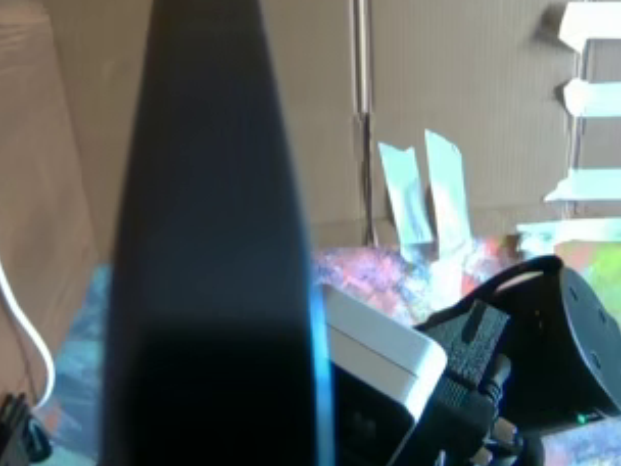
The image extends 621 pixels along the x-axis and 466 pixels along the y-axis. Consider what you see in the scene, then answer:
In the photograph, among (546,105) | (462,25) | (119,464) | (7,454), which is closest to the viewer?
(119,464)

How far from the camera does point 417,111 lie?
991 mm

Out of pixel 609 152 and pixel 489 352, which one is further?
pixel 609 152

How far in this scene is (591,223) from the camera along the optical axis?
1.10 metres

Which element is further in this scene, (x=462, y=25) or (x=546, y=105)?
(x=546, y=105)

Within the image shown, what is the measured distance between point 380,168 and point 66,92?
485 mm

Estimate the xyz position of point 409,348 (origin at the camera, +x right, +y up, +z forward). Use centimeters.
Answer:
(2.6, -3.1, 19.1)

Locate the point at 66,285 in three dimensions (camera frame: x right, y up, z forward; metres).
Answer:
(-0.335, -0.072, 0.880)

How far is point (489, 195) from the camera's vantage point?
3.485 feet

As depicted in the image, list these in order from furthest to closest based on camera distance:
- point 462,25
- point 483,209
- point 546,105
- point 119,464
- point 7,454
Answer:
point 483,209 → point 546,105 → point 462,25 → point 7,454 → point 119,464

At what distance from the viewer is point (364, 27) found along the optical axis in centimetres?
93.0

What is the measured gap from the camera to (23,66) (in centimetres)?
77.5

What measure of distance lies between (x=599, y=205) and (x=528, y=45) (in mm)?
284

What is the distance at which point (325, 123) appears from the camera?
98.9cm

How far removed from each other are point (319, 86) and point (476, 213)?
0.32 m

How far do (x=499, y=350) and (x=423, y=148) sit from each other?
78.1 centimetres

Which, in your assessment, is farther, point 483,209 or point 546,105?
point 483,209

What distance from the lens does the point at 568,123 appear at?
1.02 metres

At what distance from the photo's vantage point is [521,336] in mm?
260

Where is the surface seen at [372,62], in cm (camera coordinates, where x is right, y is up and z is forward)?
(8.6, 24.3, 95.3)

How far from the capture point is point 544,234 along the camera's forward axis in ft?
3.61

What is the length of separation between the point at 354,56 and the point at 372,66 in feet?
0.10

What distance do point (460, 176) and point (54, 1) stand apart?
653mm
